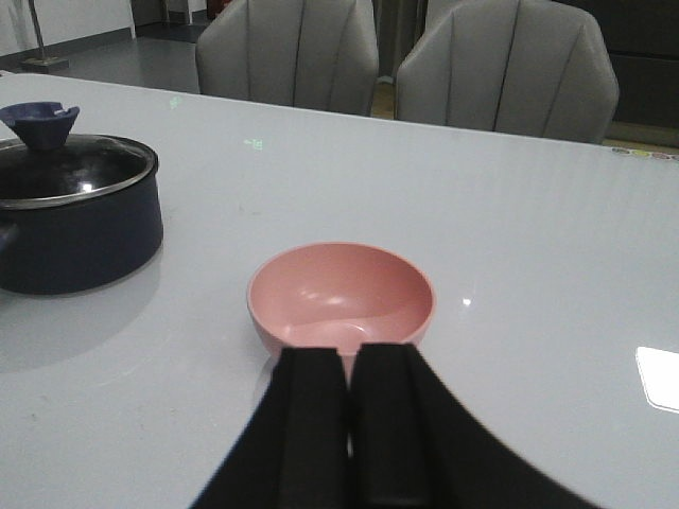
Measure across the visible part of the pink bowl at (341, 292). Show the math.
Real size ≈ 13.4 cm
Opposite edges: (251, 280), (425, 330)
Size in pixels = sqrt((425 - 251)^2 + (330 - 280)^2) = 181 px
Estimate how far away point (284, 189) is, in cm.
65.8
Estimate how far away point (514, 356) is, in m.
0.413
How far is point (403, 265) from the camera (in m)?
0.421
